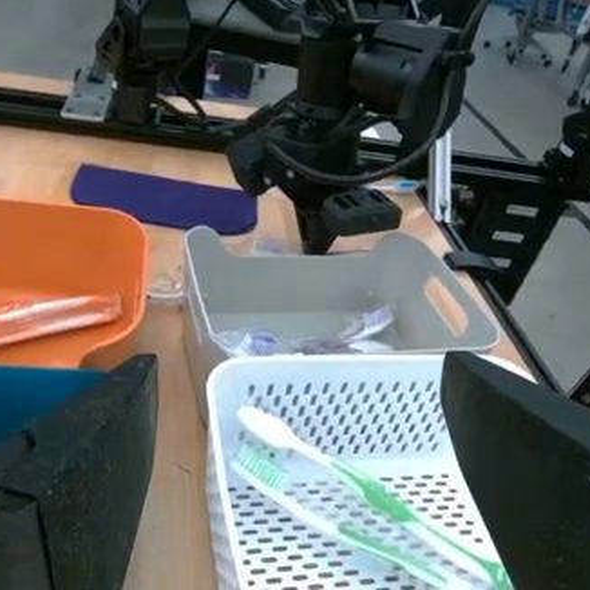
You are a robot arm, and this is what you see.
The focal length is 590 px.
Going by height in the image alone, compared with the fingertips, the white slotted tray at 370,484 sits lower.
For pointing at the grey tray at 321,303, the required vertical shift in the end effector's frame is down.
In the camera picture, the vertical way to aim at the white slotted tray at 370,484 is down.
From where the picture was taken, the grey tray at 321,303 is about 0.484 meters away.
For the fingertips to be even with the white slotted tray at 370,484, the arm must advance 0.151 meters.
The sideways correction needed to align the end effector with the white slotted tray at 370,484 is 0.055 meters right.
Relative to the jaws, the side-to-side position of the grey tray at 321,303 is 0.052 meters right.
